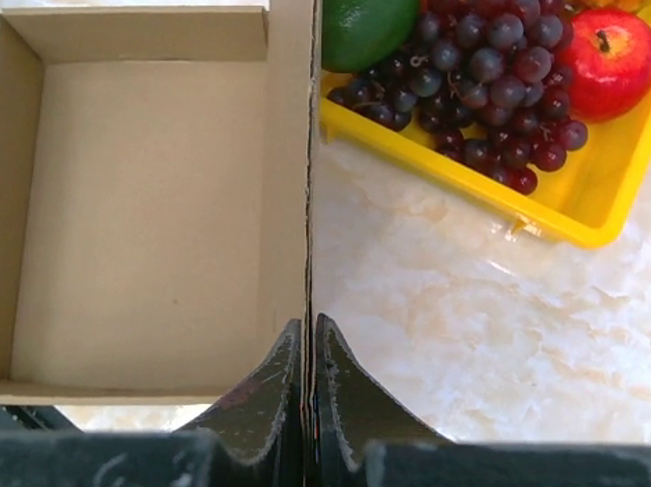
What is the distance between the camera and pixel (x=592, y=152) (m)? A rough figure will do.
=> Roughly 0.41 m
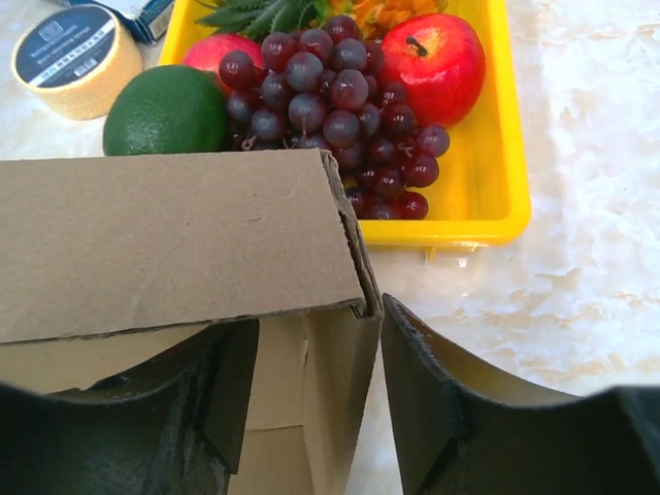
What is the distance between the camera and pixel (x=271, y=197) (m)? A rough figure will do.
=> Roughly 0.11 m
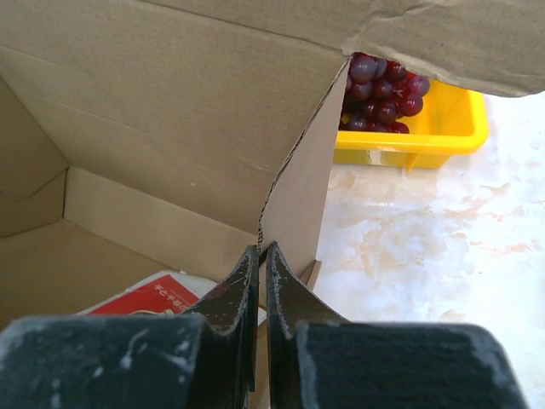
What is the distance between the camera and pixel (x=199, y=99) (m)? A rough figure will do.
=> Roughly 0.17 m
